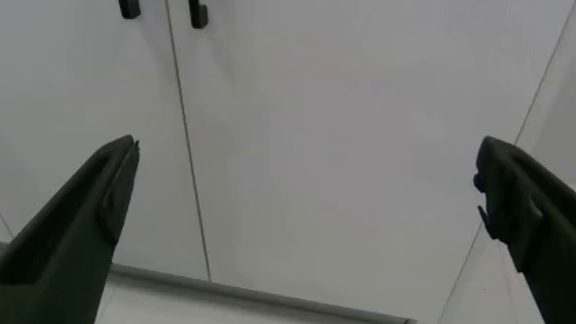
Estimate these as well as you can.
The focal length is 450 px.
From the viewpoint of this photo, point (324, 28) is 0.438 m away.
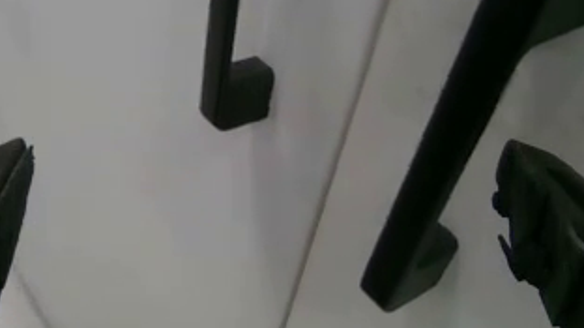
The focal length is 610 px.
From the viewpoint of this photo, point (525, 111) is 0.134 m away.
